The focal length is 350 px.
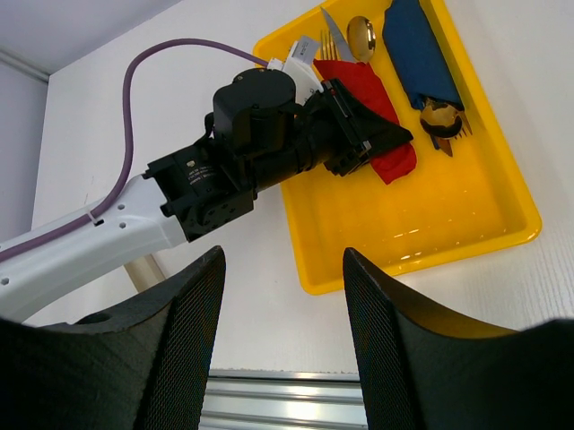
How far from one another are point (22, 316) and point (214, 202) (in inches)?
7.03

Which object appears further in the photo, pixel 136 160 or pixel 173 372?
pixel 136 160

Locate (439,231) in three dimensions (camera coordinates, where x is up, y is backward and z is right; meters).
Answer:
(-0.020, -0.404, 0.174)

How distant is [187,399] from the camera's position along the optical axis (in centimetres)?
9.8

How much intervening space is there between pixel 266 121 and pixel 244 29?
405 mm

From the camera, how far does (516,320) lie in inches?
14.08

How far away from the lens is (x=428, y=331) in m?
0.068

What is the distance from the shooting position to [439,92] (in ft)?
1.364

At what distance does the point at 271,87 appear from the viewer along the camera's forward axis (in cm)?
30.1

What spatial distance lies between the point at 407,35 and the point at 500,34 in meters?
0.107

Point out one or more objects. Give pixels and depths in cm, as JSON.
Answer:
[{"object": "red paper napkin", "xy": [369, 97], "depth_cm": 42.5}, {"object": "shiny spoon", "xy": [361, 34], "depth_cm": 43.1}, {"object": "yellow tray", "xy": [421, 260], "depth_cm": 36.9}]

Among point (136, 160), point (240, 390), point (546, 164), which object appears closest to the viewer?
point (546, 164)

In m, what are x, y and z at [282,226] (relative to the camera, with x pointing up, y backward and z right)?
(-0.017, -0.503, -0.009)

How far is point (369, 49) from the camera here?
438 mm

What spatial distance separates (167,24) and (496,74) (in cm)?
62.4

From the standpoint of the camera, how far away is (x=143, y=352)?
69mm

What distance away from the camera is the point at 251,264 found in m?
0.515

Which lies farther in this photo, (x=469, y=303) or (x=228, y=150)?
(x=469, y=303)
